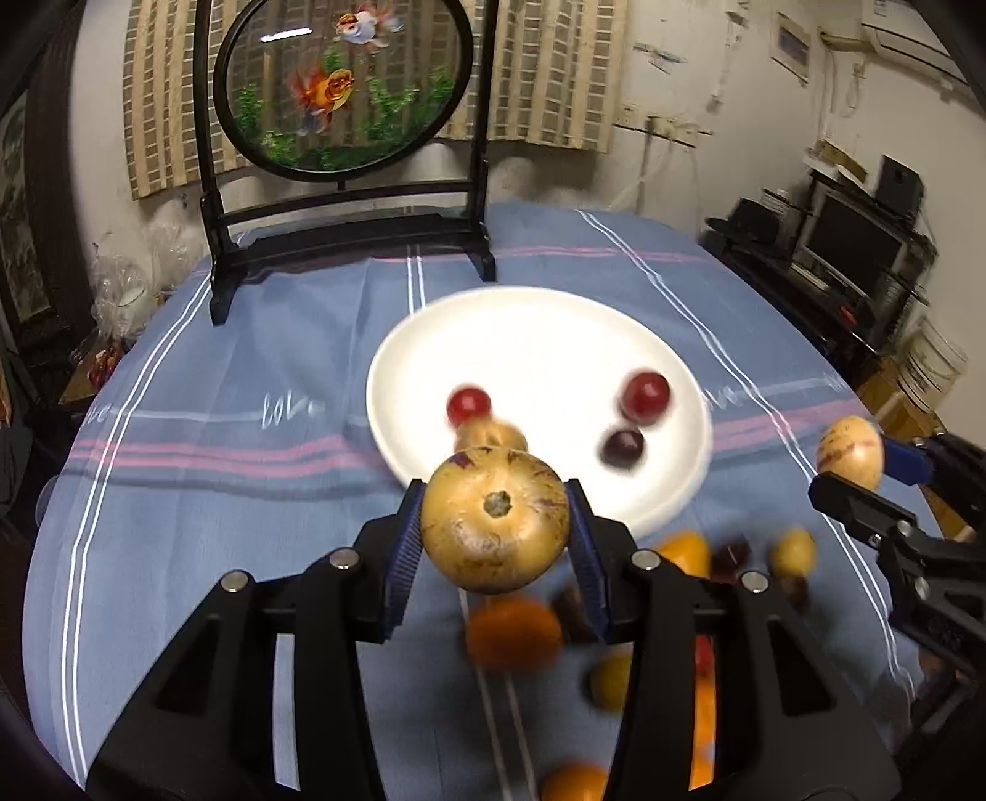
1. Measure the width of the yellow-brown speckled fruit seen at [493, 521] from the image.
The yellow-brown speckled fruit seen at [493, 521] is approximately 1.6 inches in width.
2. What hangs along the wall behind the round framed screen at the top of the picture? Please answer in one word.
Curtain
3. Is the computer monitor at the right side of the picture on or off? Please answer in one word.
Off
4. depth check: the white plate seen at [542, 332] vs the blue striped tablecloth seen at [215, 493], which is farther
When the white plate seen at [542, 332] and the blue striped tablecloth seen at [215, 493] are compared by camera distance, the farther is the white plate.
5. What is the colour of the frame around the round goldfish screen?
Black
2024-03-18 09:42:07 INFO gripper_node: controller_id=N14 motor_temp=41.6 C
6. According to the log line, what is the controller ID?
N14
